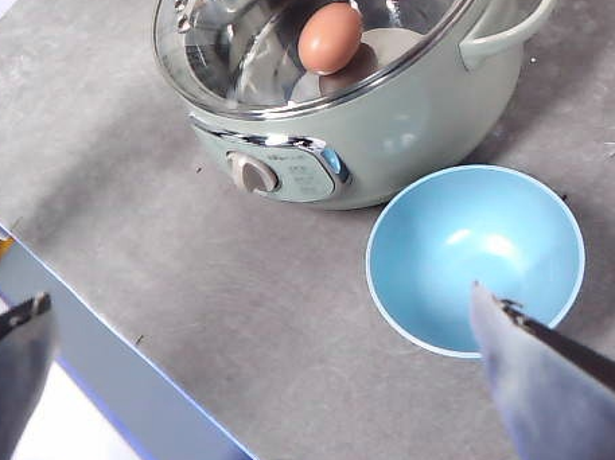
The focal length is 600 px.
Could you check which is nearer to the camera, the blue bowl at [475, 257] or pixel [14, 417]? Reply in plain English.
In the depth comparison of the blue bowl at [475, 257] and pixel [14, 417], the closer one is pixel [14, 417].
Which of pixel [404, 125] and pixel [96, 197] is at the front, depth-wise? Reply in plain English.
Of pixel [404, 125] and pixel [96, 197], nearest the camera position is pixel [404, 125].
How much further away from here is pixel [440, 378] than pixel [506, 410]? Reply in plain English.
The difference in camera distance, pixel [440, 378] minus pixel [506, 410], is 26.2 cm.
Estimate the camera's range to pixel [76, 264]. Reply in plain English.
The distance between the lens and pixel [76, 264] is 54.3 cm.
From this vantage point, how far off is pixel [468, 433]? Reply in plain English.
Relative to the camera, pixel [468, 433] sits at a depth of 36.7 cm.
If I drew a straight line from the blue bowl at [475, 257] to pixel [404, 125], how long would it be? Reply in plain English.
Between the blue bowl at [475, 257] and pixel [404, 125], the distance is 10.2 cm.
